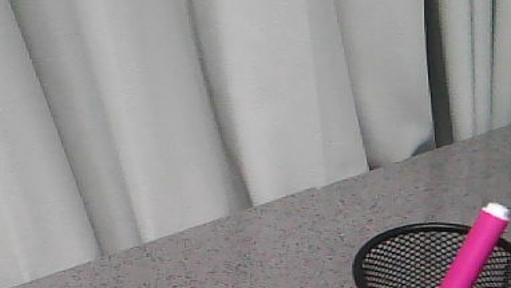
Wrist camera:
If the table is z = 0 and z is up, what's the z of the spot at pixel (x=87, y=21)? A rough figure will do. 21 centimetres
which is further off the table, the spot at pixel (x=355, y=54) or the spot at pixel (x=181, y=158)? the spot at pixel (x=355, y=54)
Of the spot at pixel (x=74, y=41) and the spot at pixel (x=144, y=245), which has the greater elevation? the spot at pixel (x=74, y=41)
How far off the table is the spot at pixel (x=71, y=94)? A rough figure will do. 15 centimetres
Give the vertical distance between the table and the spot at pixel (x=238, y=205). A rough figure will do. 0 centimetres
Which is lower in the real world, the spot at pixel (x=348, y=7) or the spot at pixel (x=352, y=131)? the spot at pixel (x=352, y=131)
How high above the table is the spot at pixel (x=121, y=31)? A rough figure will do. 20 centimetres
